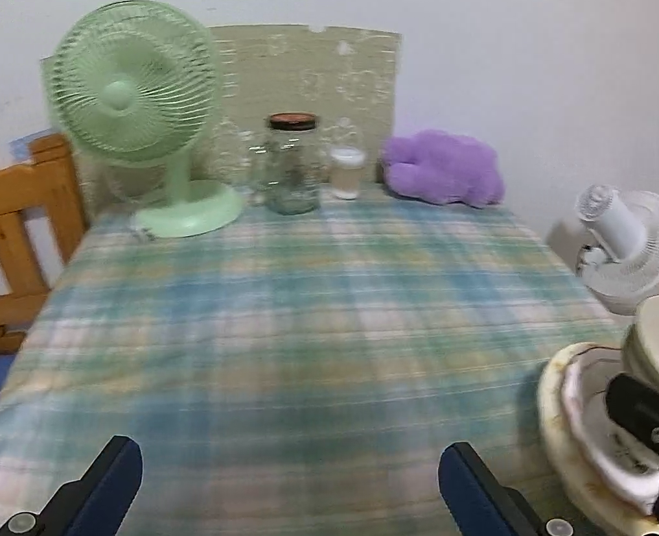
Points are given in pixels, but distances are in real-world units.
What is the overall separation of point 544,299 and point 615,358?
160 mm

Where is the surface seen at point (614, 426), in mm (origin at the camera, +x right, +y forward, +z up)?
(253, 260, -122)

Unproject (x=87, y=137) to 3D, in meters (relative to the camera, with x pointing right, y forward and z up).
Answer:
(-0.280, 0.396, 0.168)

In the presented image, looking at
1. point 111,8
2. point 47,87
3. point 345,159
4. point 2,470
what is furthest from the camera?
point 345,159

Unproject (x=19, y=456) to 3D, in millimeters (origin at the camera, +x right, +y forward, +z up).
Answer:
(-243, 216, -140)

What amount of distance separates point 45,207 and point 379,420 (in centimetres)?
65.3

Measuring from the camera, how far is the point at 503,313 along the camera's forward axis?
418mm

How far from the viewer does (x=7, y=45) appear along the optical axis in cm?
43.0

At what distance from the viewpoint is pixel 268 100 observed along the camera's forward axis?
61.2 cm

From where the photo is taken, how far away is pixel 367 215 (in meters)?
0.597

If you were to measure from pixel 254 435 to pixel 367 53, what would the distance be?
59.5 cm

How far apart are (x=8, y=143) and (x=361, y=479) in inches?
29.79

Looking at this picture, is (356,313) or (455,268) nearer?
(356,313)

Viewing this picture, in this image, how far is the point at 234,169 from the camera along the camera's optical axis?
0.662 metres

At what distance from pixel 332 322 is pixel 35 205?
58.0cm

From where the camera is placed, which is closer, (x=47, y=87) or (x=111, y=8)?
(x=111, y=8)

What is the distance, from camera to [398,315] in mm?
400

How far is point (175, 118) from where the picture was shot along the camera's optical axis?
40.2 cm

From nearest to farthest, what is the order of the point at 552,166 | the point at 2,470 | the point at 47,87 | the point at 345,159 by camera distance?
the point at 2,470, the point at 47,87, the point at 345,159, the point at 552,166

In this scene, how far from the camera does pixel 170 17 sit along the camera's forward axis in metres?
0.339

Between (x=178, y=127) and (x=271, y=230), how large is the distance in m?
0.192

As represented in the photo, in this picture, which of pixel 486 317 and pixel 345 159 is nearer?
pixel 486 317

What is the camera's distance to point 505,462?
259mm
